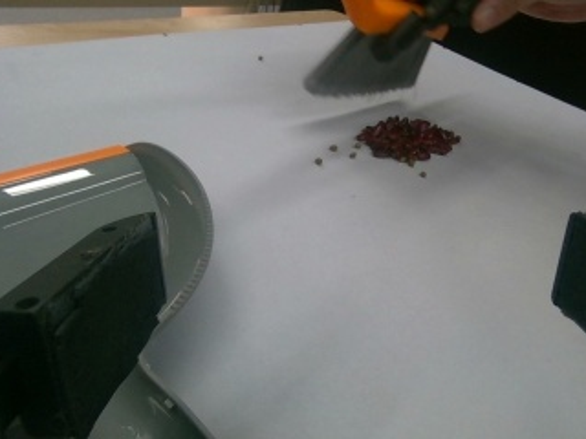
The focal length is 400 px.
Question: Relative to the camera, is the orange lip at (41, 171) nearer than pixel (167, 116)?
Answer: yes

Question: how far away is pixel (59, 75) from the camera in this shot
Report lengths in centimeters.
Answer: around 31.4 centimeters

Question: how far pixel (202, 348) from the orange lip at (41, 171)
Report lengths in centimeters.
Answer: around 13.9 centimeters

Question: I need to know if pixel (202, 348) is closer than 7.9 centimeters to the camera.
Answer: no

